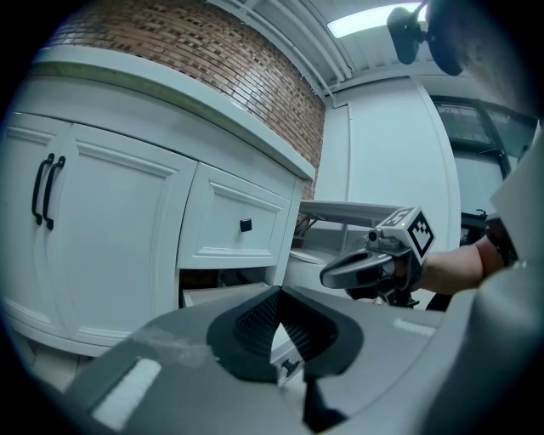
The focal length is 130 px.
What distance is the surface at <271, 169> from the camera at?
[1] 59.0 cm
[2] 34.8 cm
[2]
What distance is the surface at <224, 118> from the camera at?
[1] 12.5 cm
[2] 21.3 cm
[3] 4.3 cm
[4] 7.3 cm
[2]
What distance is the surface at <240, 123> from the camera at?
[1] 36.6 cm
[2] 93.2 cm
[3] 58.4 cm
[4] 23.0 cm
[4]
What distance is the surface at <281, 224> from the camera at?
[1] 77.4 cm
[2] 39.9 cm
[2]
